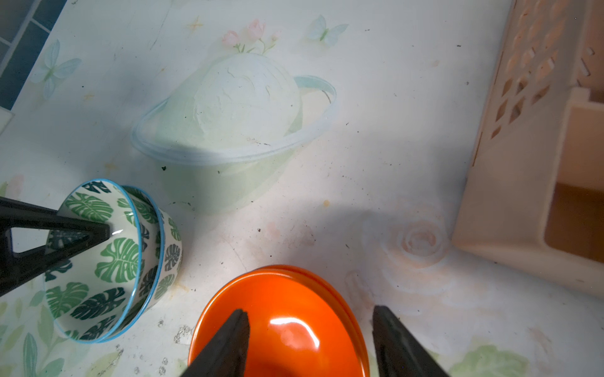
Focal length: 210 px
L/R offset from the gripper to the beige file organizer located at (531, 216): 103 millimeters right
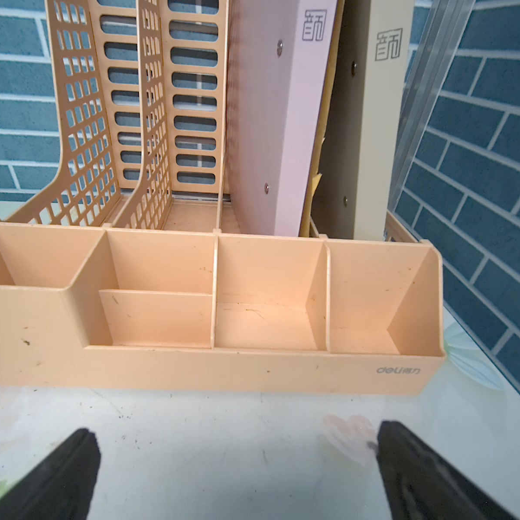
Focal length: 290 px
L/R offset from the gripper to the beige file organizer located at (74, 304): 93 millimeters left
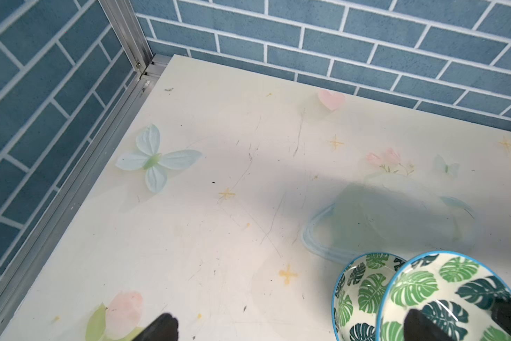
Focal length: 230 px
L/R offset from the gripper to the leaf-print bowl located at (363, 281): 73 millimeters right
